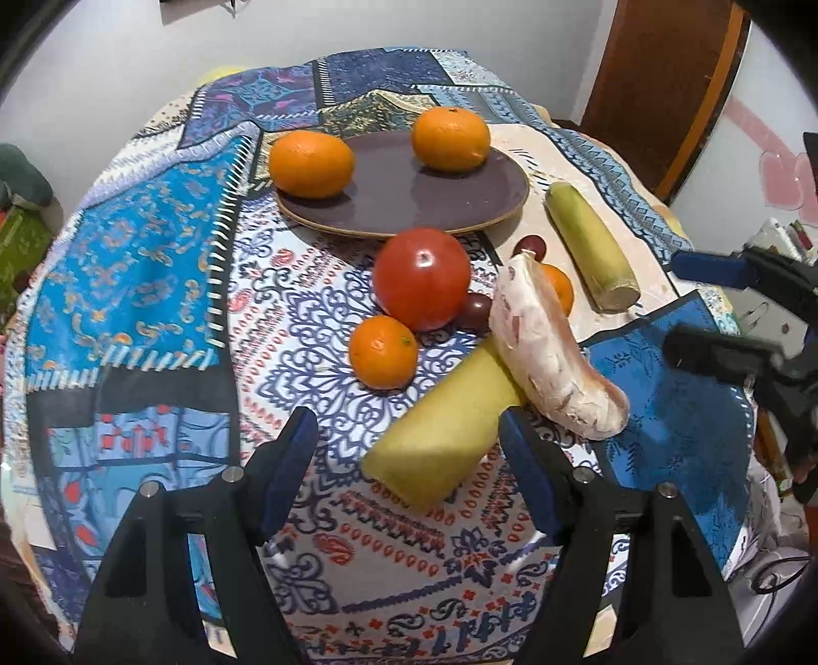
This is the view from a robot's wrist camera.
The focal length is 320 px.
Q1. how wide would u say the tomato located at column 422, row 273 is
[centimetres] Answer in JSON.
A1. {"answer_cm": 4.4}

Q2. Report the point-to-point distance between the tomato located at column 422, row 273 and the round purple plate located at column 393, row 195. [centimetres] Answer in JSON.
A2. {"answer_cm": 11.8}

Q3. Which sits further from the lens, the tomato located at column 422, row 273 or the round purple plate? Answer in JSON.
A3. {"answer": "round purple plate"}

